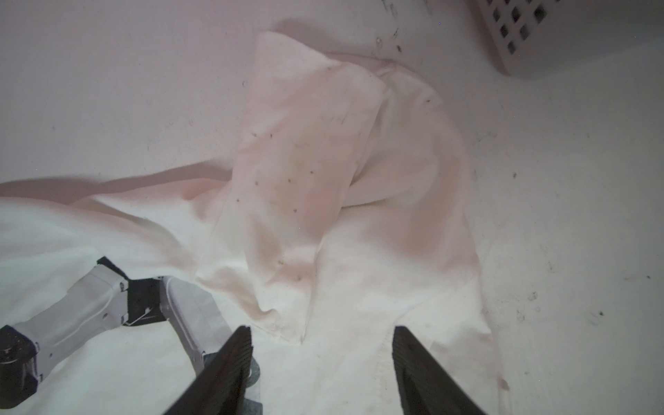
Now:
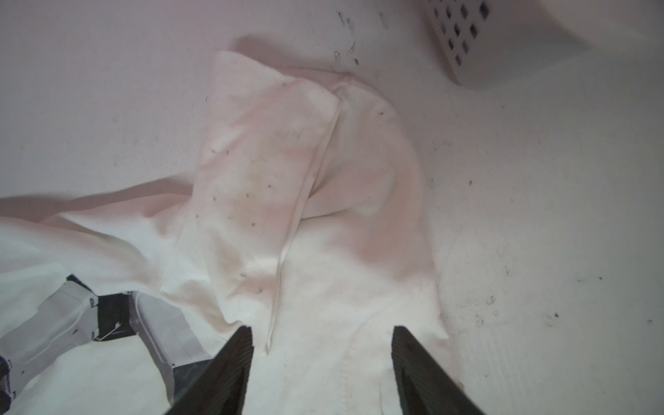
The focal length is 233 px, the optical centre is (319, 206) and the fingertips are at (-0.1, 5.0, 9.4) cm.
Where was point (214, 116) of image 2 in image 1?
[257, 98]
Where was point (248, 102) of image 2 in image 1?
[293, 85]
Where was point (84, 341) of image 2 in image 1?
[114, 325]
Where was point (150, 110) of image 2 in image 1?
[185, 93]
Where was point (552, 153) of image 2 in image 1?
[600, 147]
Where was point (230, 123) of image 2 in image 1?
[273, 106]
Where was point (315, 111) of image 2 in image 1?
[360, 97]
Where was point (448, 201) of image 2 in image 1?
[491, 194]
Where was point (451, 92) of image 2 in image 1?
[497, 82]
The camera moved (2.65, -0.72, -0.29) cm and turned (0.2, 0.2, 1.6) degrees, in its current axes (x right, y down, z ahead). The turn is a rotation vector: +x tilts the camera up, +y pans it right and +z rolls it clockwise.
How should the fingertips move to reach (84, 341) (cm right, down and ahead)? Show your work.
Match in image 1: (114, 325)
Lens distortion: small
With the camera's turn undone = (114, 325) rotated by (-0.2, -0.2, -1.6) degrees = (116, 332)
Disparity in x = 116 - 84 = 32 px
Pixels from centre = 116 - 319 = -203 px
Depth = (focal length * move right - pixels from centre * move ahead) / disparity = (233 * 2.65 - (-203) * (-0.29)) / 32 = (617.45 - 58.87) / 32 = 558.58 / 32 = 17.5 cm
Right of the camera: about -17.7 cm
Down from the camera: about 9.6 cm
From the fingertips = (right, down, depth) - fingertips = (-17.7, 9.6, 17.5) - (-0.1, 5.0, 9.4) = (-17.6, 4.6, 8.1) cm
Between the fingers? no
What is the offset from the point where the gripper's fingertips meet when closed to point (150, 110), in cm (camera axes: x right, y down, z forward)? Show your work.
Match in image 1: (185, 93)
Lens distortion: small
With the camera's turn undone = (185, 93) rotated by (-0.2, -0.2, -1.6) degrees = (181, 98)
Disparity in x = 181 - 150 = 31 px
Pixels from centre = 181 - 319 = -138 px
Depth = (focal length * move right - pixels from centre * move ahead) / disparity = (233 * 2.65 - (-138) * (-0.29)) / 31 = (617.45 - 40.02) / 31 = 577.43 / 31 = 18.6 cm
Right of the camera: about -13.5 cm
Down from the camera: about -7.2 cm
From the fingertips = (right, down, depth) - fingertips = (-13.5, -7.2, 18.6) - (-0.1, 5.0, 9.4) = (-13.4, -12.2, 9.2) cm
Between the fingers? no
